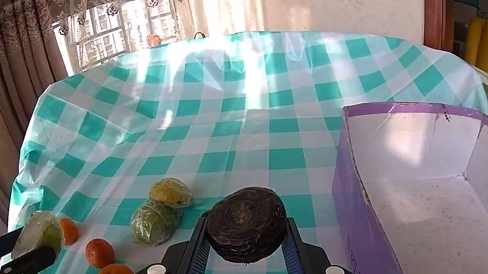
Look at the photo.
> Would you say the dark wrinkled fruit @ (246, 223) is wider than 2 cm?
Yes.
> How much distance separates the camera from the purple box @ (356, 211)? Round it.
Somewhere near 17 cm.
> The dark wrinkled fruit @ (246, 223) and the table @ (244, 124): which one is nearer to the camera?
The nearer one is the dark wrinkled fruit.
